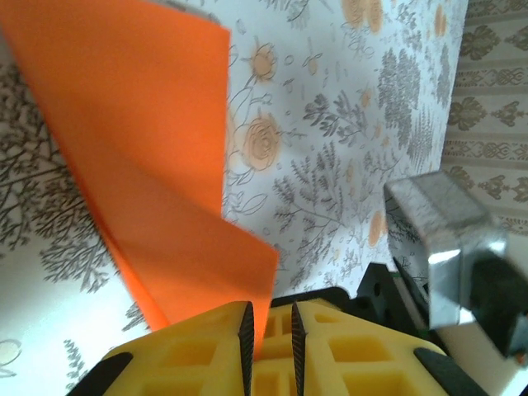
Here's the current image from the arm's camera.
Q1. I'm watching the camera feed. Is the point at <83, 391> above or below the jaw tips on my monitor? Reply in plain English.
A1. In the 2D image, the point at <83, 391> is below the jaw tips.

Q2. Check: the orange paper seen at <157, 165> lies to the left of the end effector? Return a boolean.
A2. true

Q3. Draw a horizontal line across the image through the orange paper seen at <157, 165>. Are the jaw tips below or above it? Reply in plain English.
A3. In the image, the jaw tips are below the orange paper seen at <157, 165>.

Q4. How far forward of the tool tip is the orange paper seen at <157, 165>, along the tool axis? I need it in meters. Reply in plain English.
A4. In the pointing direction, the distance still to close between the jaws and the orange paper seen at <157, 165> is 0.038 meters.

